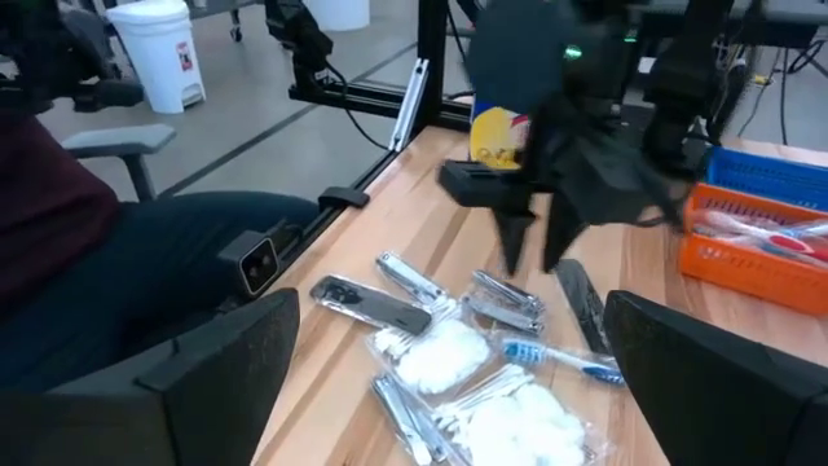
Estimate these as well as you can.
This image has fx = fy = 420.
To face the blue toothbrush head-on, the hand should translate 8.1 centimetres to the right and 15.8 centimetres down.
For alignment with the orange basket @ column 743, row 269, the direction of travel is right.
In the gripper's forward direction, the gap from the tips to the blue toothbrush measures 19.7 centimetres.
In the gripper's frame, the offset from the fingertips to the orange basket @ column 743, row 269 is 30.6 centimetres to the right, 11.8 centimetres down and 26.9 centimetres forward.
